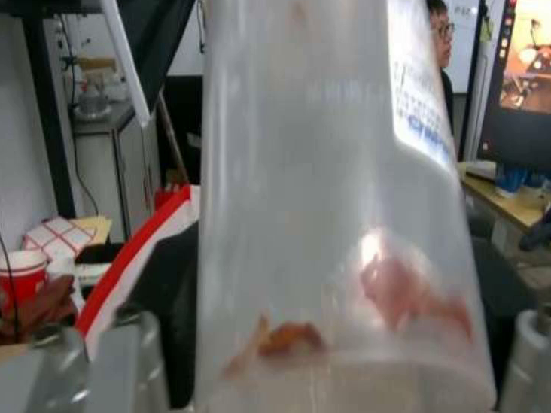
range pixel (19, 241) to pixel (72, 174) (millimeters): 353
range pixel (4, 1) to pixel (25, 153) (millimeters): 418
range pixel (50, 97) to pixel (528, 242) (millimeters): 1449
